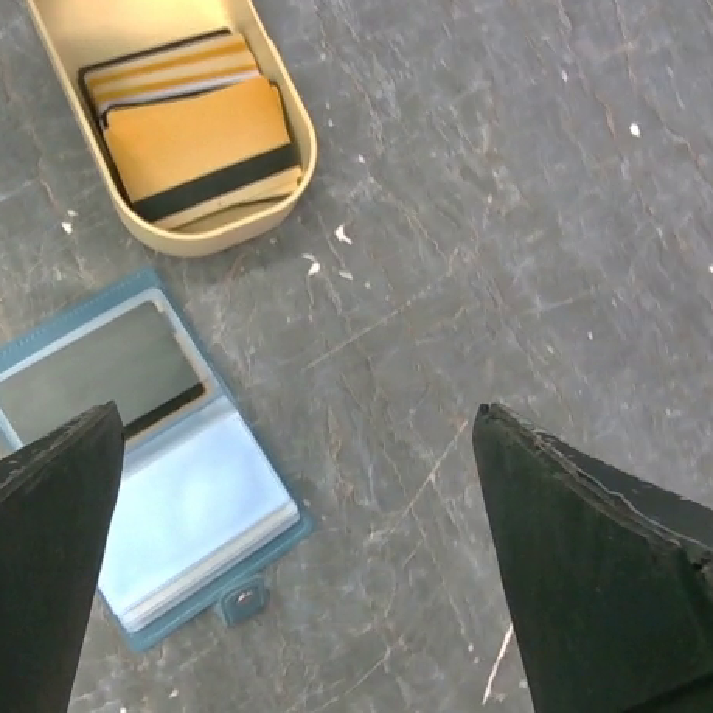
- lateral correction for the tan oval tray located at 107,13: Left.
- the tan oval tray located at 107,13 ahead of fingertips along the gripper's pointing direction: 280 mm.
